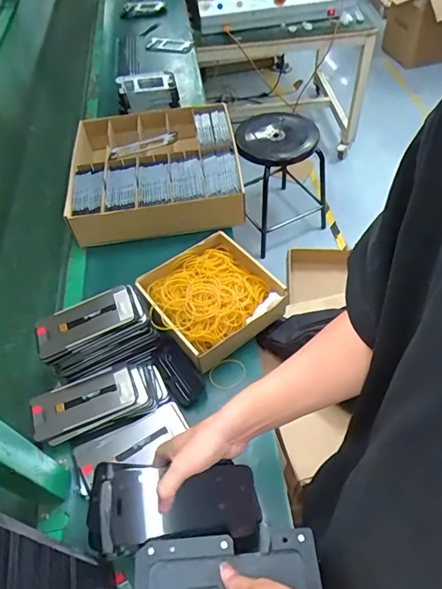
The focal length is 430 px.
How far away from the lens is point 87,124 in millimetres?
1025

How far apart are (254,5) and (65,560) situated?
204.7 cm

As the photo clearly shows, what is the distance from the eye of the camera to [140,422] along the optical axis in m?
0.649

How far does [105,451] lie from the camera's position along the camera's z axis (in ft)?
2.058

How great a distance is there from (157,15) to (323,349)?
1728 millimetres

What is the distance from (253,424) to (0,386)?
0.466 metres

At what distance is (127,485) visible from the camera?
0.492 meters

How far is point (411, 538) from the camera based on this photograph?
0.312m

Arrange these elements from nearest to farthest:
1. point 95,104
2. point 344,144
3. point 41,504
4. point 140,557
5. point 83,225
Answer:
point 140,557 → point 41,504 → point 83,225 → point 95,104 → point 344,144

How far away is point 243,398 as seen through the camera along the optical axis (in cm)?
48.4

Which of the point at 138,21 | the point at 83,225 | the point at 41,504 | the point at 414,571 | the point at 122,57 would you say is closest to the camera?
the point at 414,571

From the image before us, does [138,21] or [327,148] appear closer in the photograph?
[138,21]

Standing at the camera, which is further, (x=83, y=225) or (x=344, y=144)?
(x=344, y=144)

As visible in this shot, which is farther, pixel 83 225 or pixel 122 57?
pixel 122 57

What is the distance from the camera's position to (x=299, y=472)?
645 millimetres

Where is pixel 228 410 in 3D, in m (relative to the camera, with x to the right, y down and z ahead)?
(0.009, 0.131, 0.483)

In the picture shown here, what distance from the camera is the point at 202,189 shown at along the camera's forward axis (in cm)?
88.2

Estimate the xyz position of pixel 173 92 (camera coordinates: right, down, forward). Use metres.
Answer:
(-0.137, -0.583, 1.235)

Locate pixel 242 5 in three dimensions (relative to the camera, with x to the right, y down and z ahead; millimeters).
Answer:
(90, -1209, 1797)

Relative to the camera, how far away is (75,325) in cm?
66.9

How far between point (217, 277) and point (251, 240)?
1.139m

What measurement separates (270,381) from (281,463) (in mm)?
211

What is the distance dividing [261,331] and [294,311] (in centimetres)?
11.5
